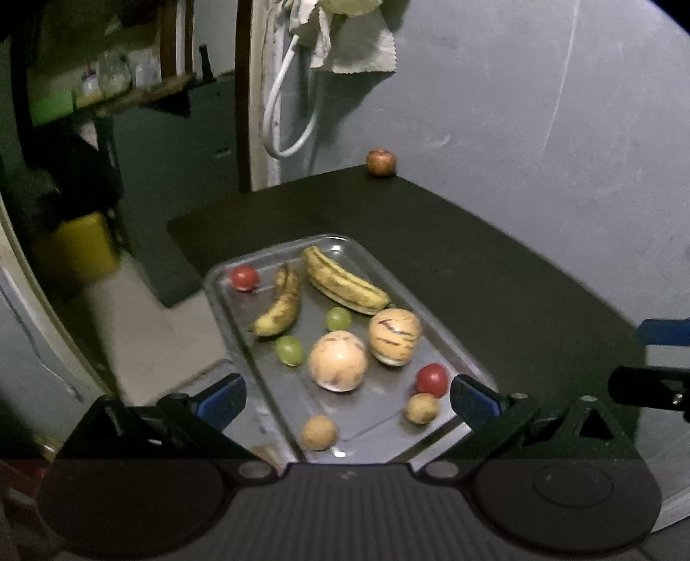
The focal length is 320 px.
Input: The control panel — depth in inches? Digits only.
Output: Can't see any control panel.
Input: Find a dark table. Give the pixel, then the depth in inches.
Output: (x=496, y=268), 17.6 in
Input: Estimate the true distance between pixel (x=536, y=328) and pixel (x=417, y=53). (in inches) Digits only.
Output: 21.3
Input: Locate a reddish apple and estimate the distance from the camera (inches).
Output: (x=381, y=162), 24.0 in
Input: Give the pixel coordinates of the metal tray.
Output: (x=259, y=367)
